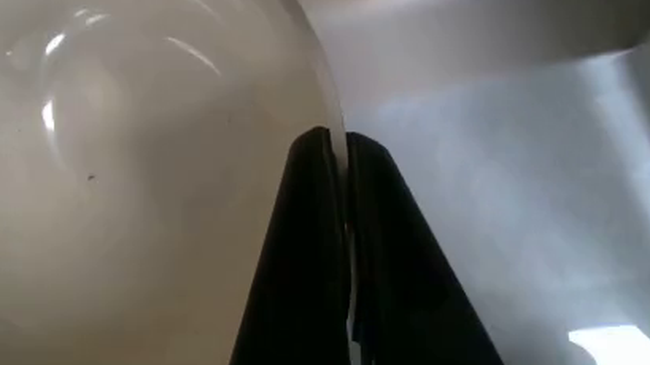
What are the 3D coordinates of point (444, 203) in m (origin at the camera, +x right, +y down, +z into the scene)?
(0.142, 0.025, 0.632)

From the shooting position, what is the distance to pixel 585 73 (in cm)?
59.1

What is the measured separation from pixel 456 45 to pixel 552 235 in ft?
0.832

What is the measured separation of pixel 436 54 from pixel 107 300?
41.9 cm

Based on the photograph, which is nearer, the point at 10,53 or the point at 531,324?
the point at 10,53

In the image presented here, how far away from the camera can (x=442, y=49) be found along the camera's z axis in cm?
50.5

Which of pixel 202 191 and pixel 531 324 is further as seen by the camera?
pixel 531 324

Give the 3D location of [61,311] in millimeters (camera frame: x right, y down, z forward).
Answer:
(-81, 40, 157)

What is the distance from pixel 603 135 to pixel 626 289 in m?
0.170

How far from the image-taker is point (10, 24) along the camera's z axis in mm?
150

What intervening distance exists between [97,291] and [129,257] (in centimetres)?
1.4

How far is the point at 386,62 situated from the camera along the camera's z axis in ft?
1.726

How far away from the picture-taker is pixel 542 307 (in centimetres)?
60.9

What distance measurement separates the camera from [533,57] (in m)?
0.491

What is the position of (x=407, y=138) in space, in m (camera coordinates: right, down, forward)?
(0.100, -0.054, 0.639)

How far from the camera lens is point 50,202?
0.164 meters

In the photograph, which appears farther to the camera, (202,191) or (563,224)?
(563,224)

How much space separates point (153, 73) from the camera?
0.526 ft

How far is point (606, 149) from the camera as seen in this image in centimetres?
58.8

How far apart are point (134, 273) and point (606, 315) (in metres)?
0.578

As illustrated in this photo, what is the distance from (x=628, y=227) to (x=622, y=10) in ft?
0.849
